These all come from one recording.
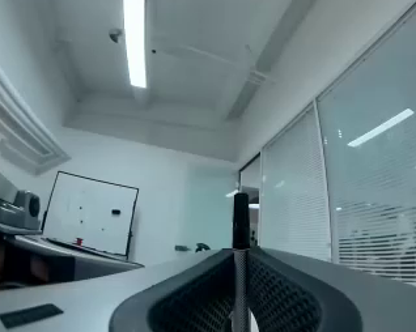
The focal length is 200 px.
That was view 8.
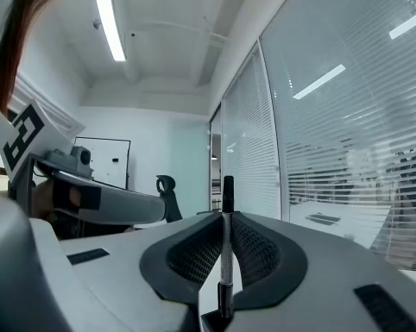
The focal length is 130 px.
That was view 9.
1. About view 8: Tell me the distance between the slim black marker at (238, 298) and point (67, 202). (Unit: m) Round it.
3.1 m
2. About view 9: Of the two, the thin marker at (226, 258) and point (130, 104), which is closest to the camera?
the thin marker at (226, 258)
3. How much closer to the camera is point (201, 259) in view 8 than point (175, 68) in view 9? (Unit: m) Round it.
2.3 m
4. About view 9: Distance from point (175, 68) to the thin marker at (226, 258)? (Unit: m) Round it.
3.2 m
